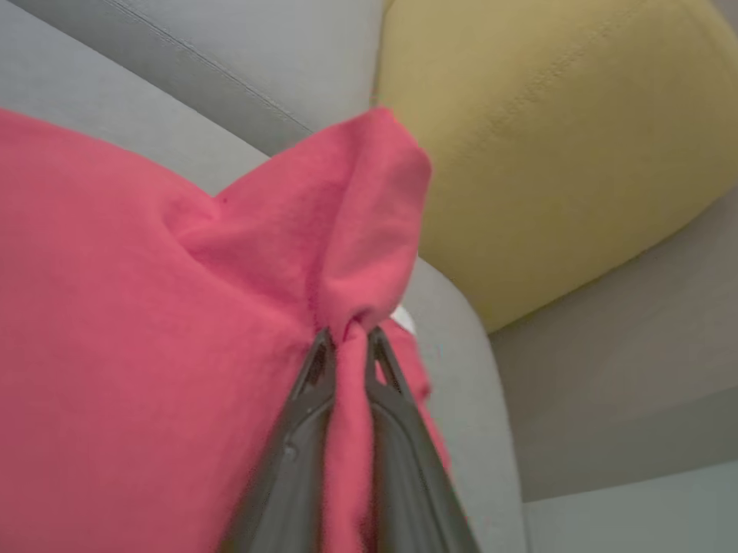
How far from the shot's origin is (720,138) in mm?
405

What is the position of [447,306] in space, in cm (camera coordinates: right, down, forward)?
(8.8, 3.4, 43.5)

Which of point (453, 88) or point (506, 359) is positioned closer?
point (453, 88)

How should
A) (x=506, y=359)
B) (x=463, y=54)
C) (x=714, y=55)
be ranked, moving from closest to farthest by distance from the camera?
(x=714, y=55) < (x=463, y=54) < (x=506, y=359)

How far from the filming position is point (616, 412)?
1.489ft

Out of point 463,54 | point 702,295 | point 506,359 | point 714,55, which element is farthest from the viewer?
point 506,359

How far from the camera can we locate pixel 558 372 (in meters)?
0.524

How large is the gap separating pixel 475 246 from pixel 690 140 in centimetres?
23.3

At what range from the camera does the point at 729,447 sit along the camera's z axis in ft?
1.339

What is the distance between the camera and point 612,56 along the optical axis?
0.363m

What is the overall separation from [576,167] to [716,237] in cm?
21.0

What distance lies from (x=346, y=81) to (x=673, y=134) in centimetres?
45.5

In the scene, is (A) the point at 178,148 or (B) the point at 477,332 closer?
(A) the point at 178,148

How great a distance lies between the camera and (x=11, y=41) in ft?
0.782

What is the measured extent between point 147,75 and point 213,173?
22.5 cm

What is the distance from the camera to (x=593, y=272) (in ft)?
1.706

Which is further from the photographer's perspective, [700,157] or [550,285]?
[550,285]

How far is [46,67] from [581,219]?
516mm

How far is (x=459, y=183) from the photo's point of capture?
448mm

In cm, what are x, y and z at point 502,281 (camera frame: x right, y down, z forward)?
(18.4, 0.8, 53.6)

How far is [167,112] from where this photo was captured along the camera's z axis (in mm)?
301

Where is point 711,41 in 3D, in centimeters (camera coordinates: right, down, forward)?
(31.6, -21.7, 36.6)

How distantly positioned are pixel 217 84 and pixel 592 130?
39.9cm
